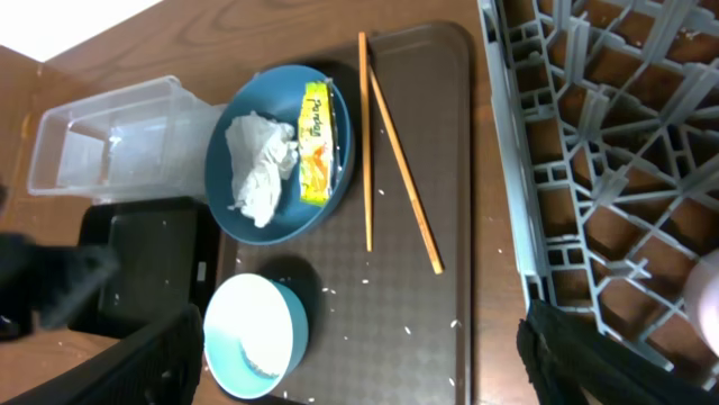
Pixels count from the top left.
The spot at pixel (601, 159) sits 0.280 meters from the camera.
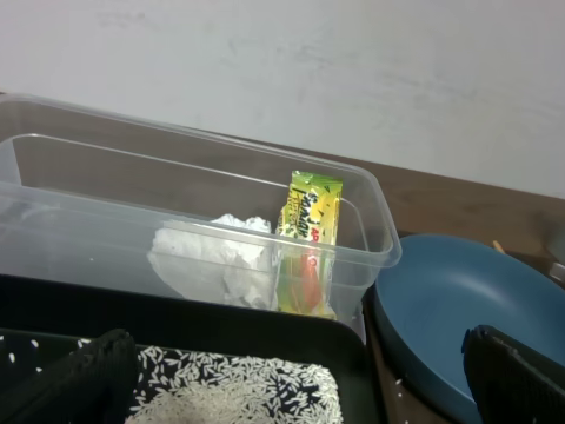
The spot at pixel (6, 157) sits 0.315 meters from the camera.
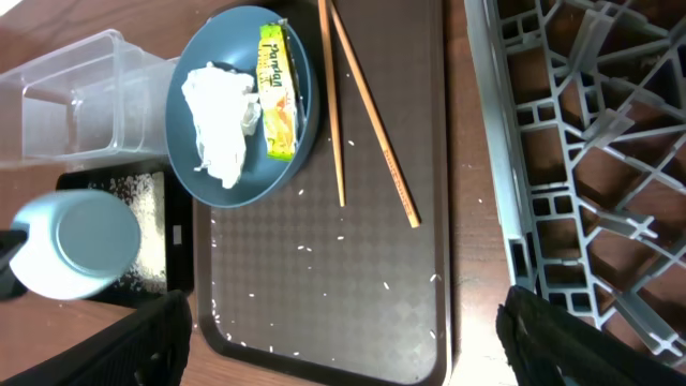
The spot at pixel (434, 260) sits 0.293 meters from the camera.
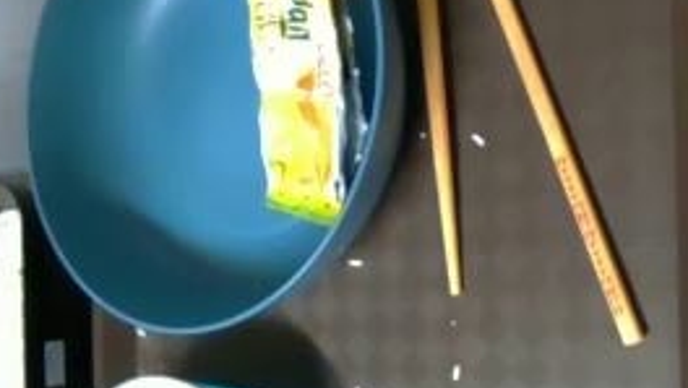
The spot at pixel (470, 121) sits 0.332 meters from the camera.
